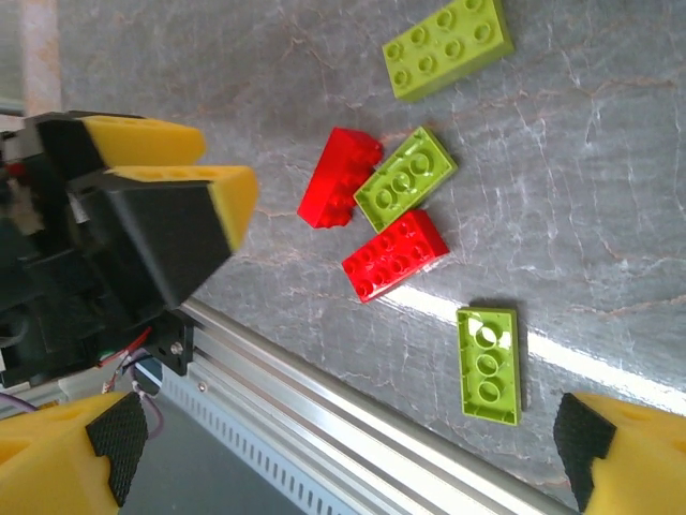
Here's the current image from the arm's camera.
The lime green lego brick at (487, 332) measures 33 mm across.
